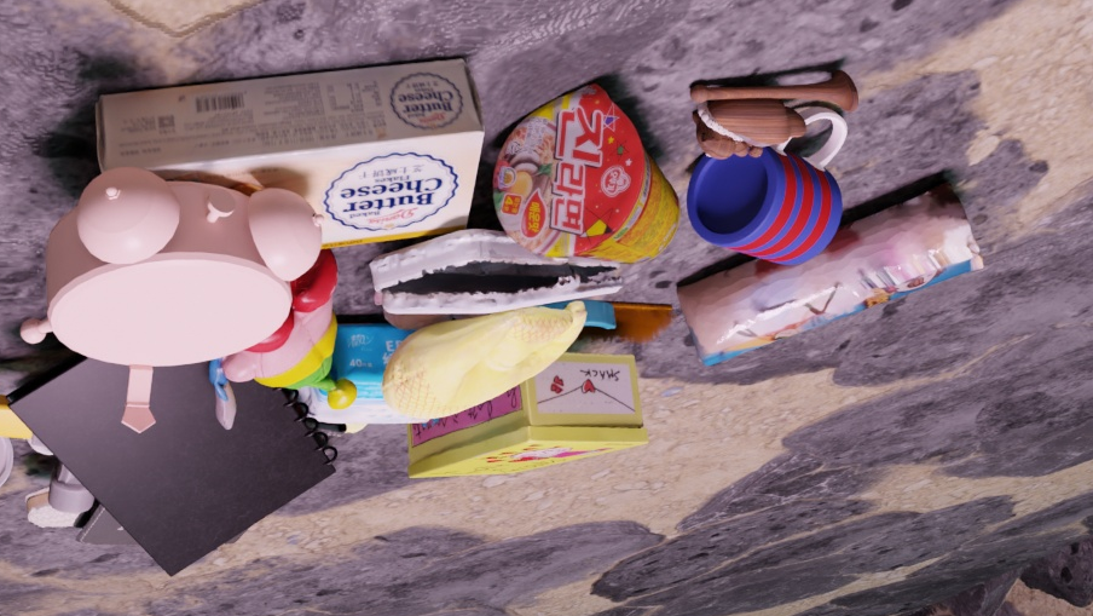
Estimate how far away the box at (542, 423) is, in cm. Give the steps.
Edges: (407, 442), (640, 391)
True span: about 21.1 cm
Span in the image = sqrt((640 - 407)^2 + (442 - 391)^2) = 239 px
Focal length: about 1110 px
Distance from the camera = focal length * true span / span in the image = 1110 * 21.1 / 239 = 98.0 cm
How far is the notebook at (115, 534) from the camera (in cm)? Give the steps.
Edges: (77, 534), (341, 433)
True span: about 24.3 cm
Span in the image = sqrt((341 - 77)^2 + (534 - 433)^2) = 283 px
Distance from the camera = focal length * true span / span in the image = 1110 * 24.3 / 283 = 95.3 cm
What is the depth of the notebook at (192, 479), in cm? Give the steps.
Edges: (75, 358), (240, 534)
True span: about 18.4 cm
Span in the image = sqrt((240 - 75)^2 + (534 - 358)^2) = 241 px
Distance from the camera = focal length * true span / span in the image = 1110 * 18.4 / 241 = 84.7 cm
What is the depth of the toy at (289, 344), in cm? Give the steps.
Edges: (321, 251), (348, 406)
True span: about 11.1 cm
Span in the image = sqrt((348 - 321)^2 + (406 - 251)^2) = 157 px
Distance from the camera = focal length * true span / span in the image = 1110 * 11.1 / 157 = 78.5 cm
